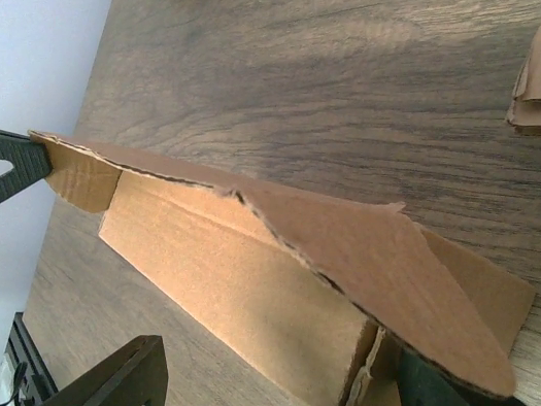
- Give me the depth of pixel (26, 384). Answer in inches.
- 20.7 in or so.
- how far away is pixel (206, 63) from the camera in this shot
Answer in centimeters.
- It's 37.7 cm away.
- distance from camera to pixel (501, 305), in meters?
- Roughly 0.136 m.
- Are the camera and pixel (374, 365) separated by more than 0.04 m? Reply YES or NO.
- YES
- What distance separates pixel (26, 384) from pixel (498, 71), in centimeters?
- About 62.5 cm apart.
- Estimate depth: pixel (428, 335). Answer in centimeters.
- Depth: 6.8 cm.
